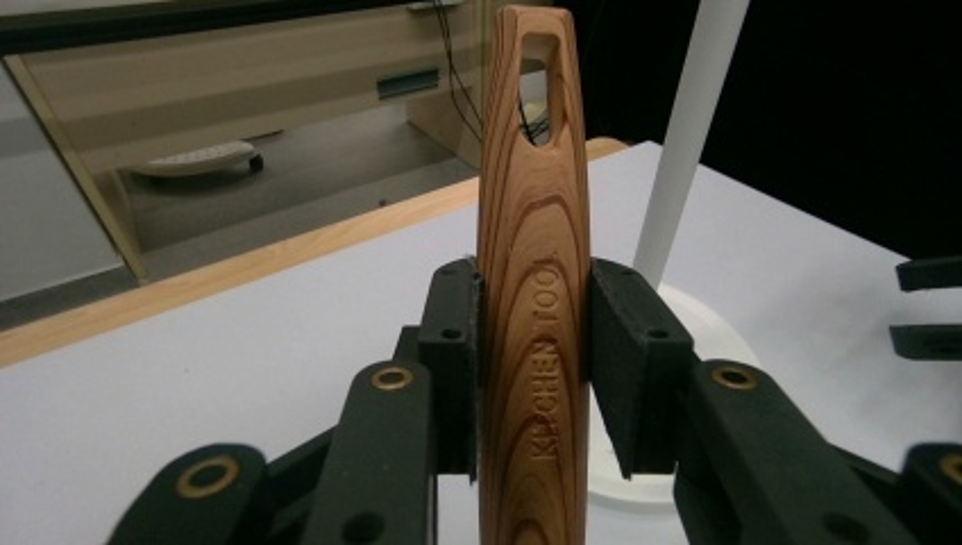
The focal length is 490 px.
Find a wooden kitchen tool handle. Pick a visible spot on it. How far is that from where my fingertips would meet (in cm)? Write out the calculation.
Where the fingertips would meet: at (523, 305), depth ≈ 11.4 cm
Wooden kitchen tool handle: at (534, 282), depth ≈ 9.6 cm
Ahead = object depth − fingertip depth = 9.6 − 11.4 = -1.8 cm
Right of the fingertips ≈ 0.1 cm
Down from the fingertips ≈ -0.6 cm
Straight-line distance = √(ahead² + right² + down²) = √((-1.8)² + 0.1² + (-0.6)²) = 1.9 cm
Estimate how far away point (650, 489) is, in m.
0.290
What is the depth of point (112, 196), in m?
1.463
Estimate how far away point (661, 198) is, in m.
0.286
